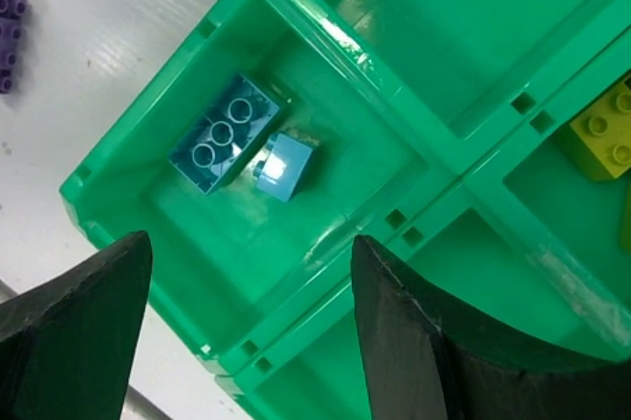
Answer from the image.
### If I add a logo on one half, which half keeps it off the part of the bright green moulded plastic tray near (426, 38), right or left?
(A) left
(B) right
A

### The blue lego near (215, 147) would linger in the frame longest under a pan in which direction, right or left?
(A) left
(B) right
A

